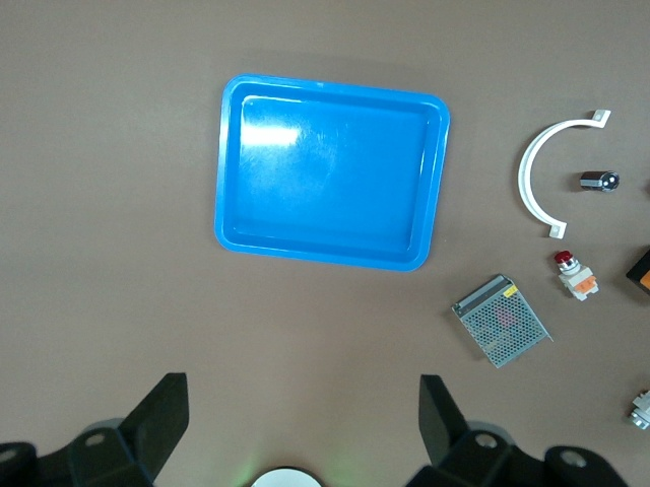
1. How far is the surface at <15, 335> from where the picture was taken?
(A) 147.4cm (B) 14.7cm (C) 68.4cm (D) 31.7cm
(C) 68.4cm
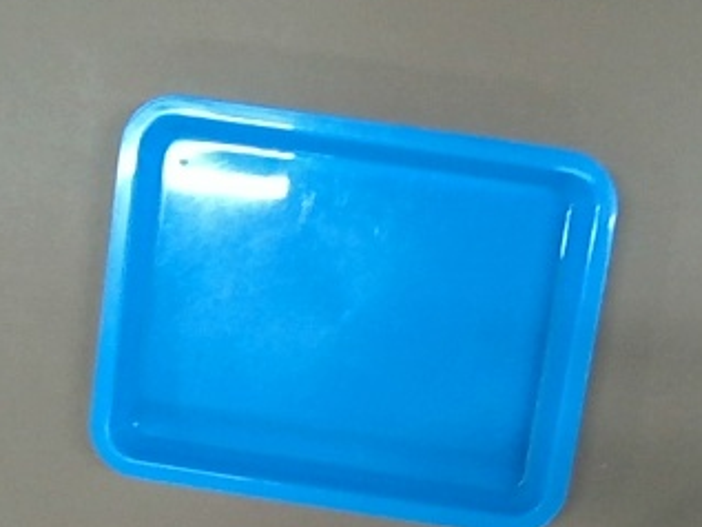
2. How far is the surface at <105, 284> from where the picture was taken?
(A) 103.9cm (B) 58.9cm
(B) 58.9cm
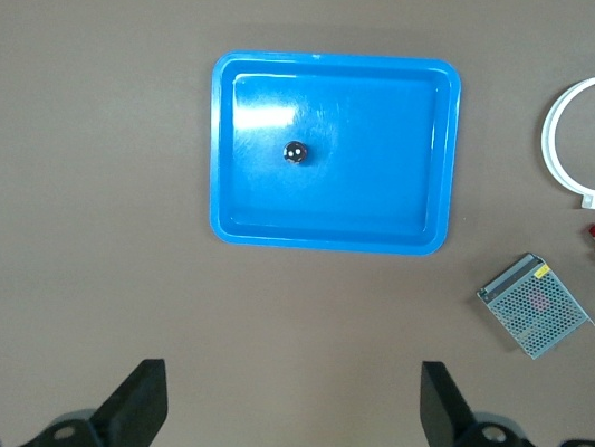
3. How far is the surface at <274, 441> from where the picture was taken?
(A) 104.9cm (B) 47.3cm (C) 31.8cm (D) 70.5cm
(D) 70.5cm
